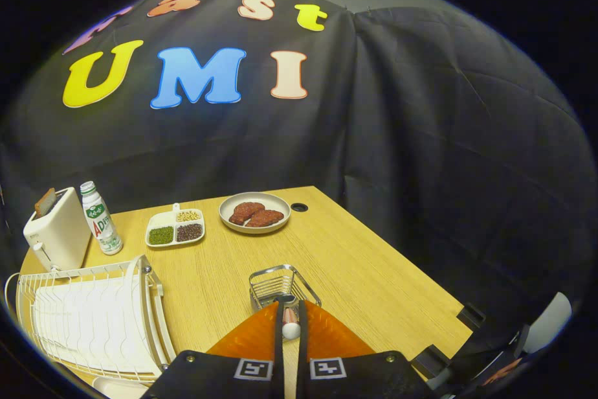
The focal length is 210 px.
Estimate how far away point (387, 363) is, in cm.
5.8
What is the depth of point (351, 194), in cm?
104.9
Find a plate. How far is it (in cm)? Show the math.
Location: (273, 202)
Endpoints: (219, 213), (290, 213)
Size in pixels = 290 - 219 = 71 px
Actual size ≈ 20.2 cm
Depth = focal length * actual size / size in pixels = 210 * 20.2 / 71 = 59.7 cm
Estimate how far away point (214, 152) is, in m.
0.73
